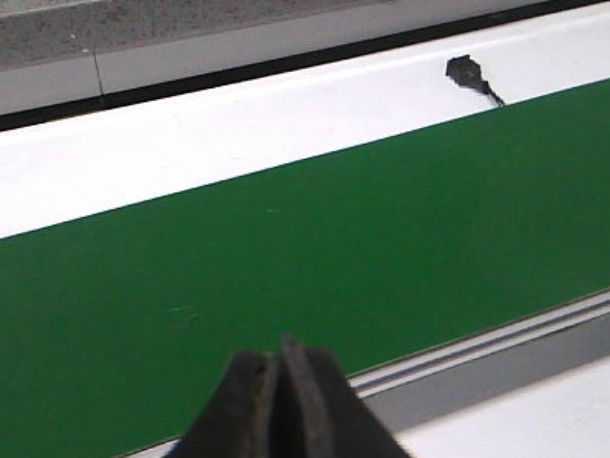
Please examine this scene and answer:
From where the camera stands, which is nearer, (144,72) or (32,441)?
(32,441)

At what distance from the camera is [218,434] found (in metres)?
0.089

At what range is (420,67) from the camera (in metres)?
0.632

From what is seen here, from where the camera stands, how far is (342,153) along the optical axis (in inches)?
17.78

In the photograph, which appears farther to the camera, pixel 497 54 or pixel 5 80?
pixel 497 54

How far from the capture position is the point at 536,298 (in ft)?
1.245

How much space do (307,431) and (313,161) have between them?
361 millimetres

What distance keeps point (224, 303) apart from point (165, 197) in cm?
8.4

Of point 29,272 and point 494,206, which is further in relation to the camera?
point 494,206

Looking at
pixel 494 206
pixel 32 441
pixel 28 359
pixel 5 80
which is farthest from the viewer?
pixel 5 80

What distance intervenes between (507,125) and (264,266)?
0.616ft

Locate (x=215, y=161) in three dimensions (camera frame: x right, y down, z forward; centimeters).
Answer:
(-6.6, -5.0, 54.8)

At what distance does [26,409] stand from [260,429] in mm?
274

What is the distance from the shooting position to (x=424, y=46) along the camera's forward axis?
65.5 cm

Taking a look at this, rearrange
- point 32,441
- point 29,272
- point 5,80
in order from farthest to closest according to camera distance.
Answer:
point 5,80
point 29,272
point 32,441

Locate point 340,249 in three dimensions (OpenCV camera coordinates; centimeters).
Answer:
(1.9, 1.1, 40.0)

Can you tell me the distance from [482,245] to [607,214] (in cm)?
7.6

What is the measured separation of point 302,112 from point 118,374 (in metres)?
0.304

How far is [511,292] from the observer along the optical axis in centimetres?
38.2

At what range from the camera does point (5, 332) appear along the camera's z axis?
359 mm

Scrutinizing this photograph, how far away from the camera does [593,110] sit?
1.589 feet

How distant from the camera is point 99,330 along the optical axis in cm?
36.1

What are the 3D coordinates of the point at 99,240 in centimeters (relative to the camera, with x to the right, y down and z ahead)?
(-11.1, 0.6, 40.0)
